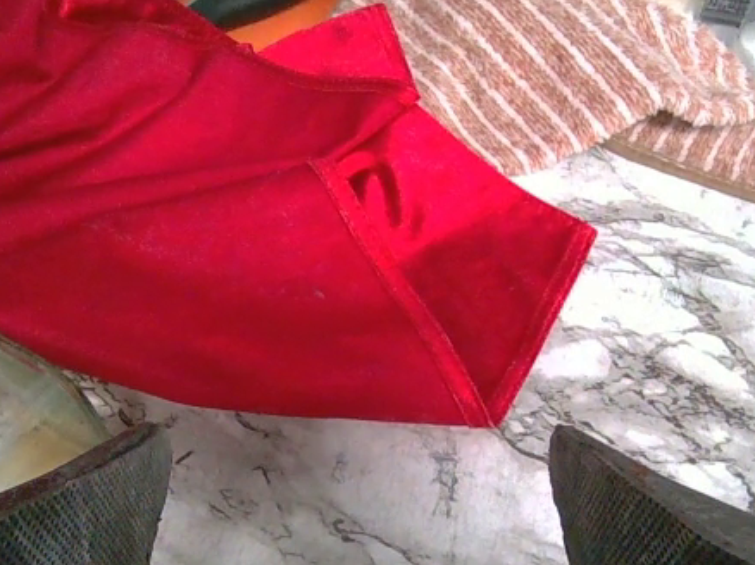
(1) Suppose a half-photo thumbnail must exclude the part of the red cloth @ (200, 221). Which half, right or left, should it show?
Solution: right
(2) If the red cloth @ (200, 221) gets towed away from the middle of the image, which side goes last, right or left?
Solution: right
